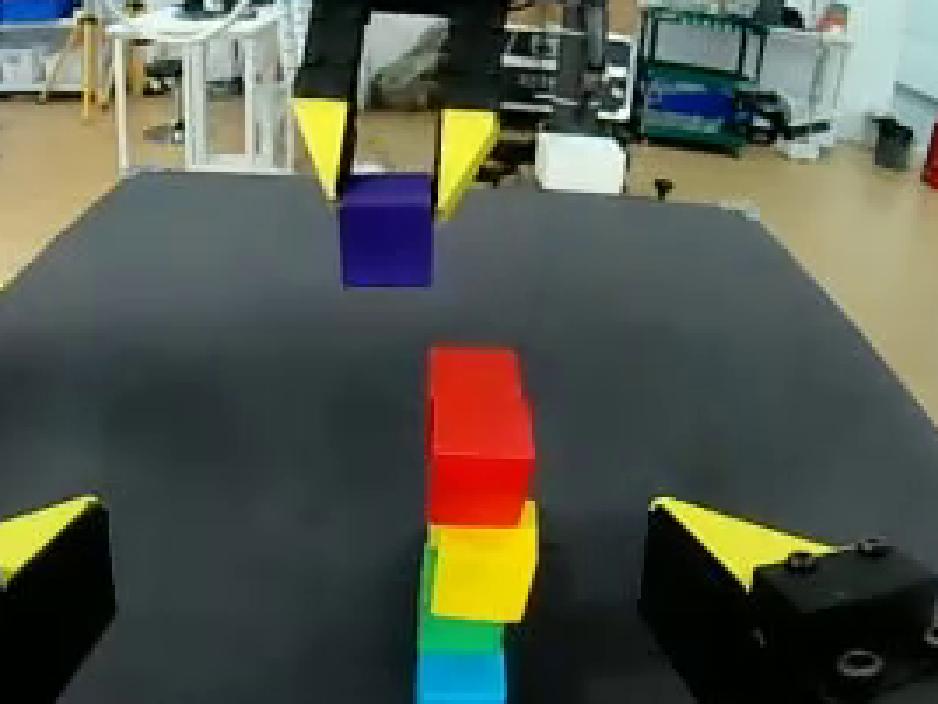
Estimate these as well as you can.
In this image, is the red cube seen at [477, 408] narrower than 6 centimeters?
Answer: yes
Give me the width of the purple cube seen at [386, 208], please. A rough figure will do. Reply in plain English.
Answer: The true width of the purple cube seen at [386, 208] is 3 centimeters.
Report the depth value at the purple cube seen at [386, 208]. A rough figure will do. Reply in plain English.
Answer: The depth at the purple cube seen at [386, 208] is 24 centimeters.
